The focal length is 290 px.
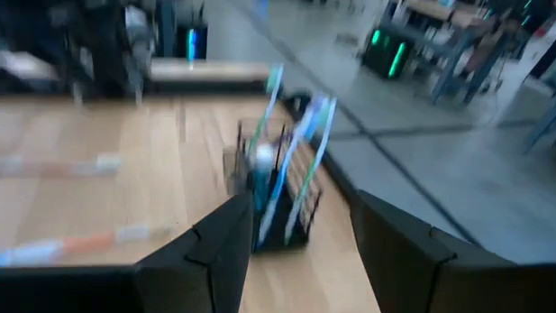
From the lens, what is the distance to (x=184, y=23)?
2.223 metres

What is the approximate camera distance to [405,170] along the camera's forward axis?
6.618 feet

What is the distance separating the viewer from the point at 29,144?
0.448 m

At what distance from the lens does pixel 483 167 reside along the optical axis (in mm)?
2216

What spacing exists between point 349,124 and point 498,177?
1160 millimetres

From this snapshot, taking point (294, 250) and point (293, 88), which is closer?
point (294, 250)

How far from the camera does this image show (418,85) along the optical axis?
338.9 centimetres

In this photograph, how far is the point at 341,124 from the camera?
236.1 cm

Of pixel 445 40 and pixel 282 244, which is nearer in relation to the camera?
pixel 282 244

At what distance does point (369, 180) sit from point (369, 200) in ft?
6.073

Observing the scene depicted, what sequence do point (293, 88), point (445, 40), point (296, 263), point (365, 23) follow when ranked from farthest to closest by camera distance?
point (365, 23) > point (445, 40) > point (293, 88) > point (296, 263)

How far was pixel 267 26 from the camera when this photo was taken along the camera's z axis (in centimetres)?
418.1

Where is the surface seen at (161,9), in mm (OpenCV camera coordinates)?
(-663, -838, 1644)

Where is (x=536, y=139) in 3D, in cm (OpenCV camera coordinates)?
(218.6, -14.4, 243.9)

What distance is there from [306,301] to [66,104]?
1.807ft

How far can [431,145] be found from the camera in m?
2.339

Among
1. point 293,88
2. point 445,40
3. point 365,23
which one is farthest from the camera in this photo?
point 365,23

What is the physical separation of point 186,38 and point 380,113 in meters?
1.777

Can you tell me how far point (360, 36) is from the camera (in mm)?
4624

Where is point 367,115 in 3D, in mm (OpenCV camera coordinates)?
(784, -357, 2558)

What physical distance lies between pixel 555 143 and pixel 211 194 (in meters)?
3.607

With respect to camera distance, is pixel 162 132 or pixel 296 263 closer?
pixel 296 263

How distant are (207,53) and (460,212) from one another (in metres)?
2.678
